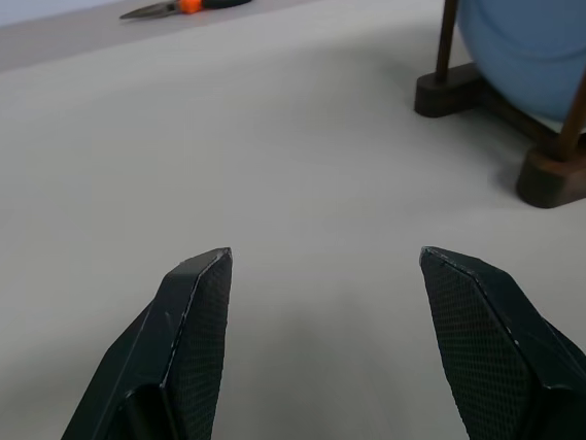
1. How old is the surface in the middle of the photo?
Can't tell from the photo.
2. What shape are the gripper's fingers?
They are wedge-like, narrowing towards the tips.
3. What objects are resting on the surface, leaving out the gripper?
A pointed metal tool with an orange and black handle, a dark wooden rack, and a rounded blue item in it.
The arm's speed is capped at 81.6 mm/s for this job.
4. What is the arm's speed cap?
81.6 mm/s
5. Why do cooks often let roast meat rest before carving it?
Resting helps the meat keep more of its juices when it is cut.
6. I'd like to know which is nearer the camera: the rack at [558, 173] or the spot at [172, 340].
The spot at [172, 340].
